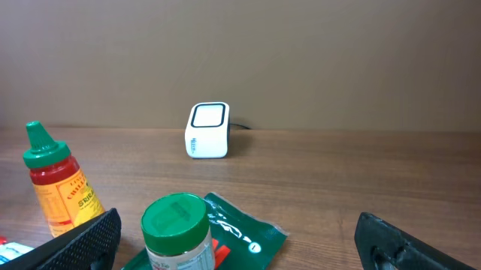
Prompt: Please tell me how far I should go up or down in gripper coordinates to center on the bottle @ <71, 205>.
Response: 0.113 metres down.

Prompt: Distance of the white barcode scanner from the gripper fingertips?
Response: About 0.438 metres.

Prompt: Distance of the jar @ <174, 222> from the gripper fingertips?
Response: About 0.157 metres.

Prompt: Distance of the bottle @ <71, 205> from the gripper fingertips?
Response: About 0.260 metres.

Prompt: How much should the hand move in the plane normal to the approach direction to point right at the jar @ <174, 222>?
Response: 0.061 metres left; 0.102 metres down.

